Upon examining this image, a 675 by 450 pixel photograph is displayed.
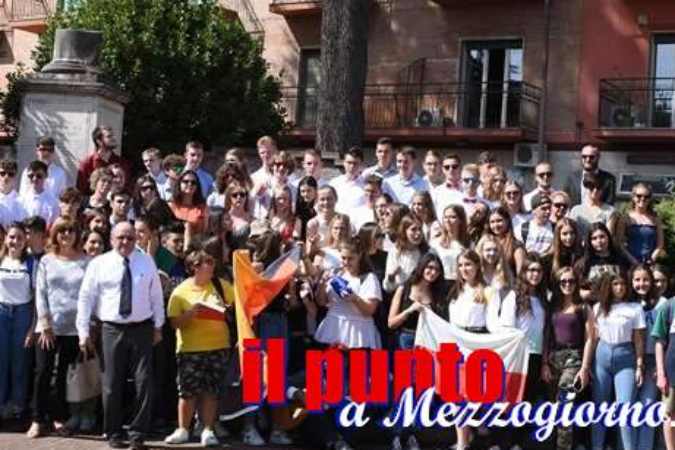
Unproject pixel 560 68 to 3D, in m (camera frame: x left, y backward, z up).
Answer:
(-5.27, -24.83, 3.71)

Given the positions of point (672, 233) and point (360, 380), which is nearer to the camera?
point (360, 380)

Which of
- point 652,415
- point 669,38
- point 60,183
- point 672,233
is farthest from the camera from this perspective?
point 669,38

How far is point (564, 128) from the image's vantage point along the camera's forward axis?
80.9 feet

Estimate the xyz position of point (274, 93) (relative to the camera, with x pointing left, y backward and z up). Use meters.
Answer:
(1.50, -25.56, 3.17)

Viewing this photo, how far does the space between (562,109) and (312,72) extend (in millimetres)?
7291

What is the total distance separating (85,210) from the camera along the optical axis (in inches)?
405

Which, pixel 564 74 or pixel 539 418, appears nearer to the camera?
pixel 539 418

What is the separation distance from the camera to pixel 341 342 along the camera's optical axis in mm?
9241

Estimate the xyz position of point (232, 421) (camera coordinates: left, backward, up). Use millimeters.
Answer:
(926, -9487, -1733)

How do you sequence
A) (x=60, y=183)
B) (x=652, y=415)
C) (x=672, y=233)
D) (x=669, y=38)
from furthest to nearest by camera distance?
(x=669, y=38) > (x=672, y=233) > (x=60, y=183) > (x=652, y=415)

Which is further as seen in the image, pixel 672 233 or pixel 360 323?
pixel 672 233

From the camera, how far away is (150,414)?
902 centimetres

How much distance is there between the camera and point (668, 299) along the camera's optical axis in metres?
8.84

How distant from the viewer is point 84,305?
9.15 m

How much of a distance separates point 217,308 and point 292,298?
686 mm

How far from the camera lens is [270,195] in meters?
10.9

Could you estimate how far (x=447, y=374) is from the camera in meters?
9.23

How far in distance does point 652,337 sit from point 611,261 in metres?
1.23

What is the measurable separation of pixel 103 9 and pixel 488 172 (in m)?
15.9

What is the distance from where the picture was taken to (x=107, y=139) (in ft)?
40.2

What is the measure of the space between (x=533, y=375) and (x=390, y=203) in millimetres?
2198

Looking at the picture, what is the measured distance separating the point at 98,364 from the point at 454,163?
438 cm
